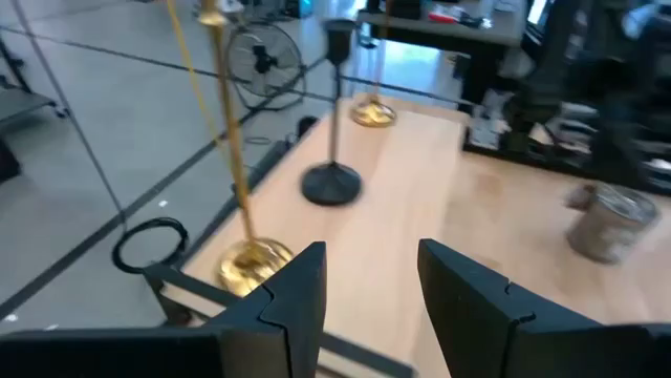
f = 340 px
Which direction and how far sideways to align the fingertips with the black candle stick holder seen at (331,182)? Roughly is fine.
Left by 2 cm.
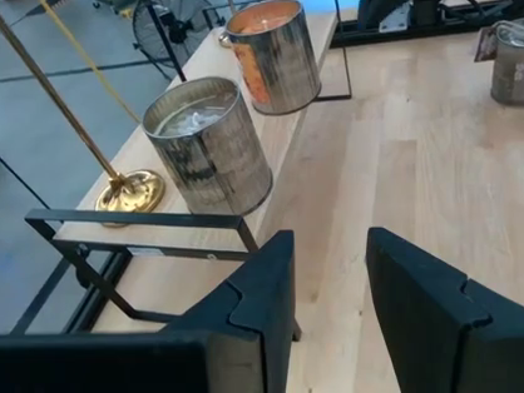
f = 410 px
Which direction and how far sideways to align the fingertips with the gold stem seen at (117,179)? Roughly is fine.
Left by 17 cm.
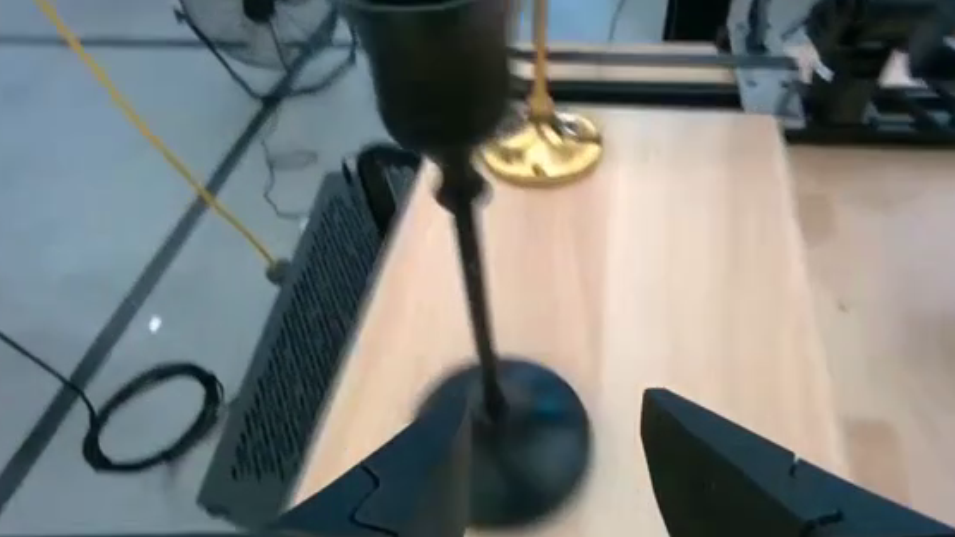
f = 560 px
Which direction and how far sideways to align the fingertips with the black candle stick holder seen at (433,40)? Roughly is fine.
Left by 2 cm.
